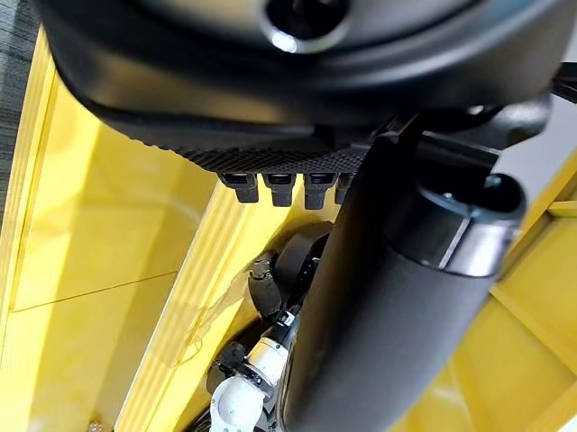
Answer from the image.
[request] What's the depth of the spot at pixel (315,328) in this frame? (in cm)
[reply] ~7.7cm.
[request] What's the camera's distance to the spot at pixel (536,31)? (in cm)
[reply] ~3.9cm.
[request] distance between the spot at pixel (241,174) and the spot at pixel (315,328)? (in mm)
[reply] ~60mm.
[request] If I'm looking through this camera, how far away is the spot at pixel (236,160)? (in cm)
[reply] ~8.5cm.
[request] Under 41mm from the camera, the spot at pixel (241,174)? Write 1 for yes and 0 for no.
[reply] 0
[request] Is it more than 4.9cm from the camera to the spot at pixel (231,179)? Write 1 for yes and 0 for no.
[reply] 1
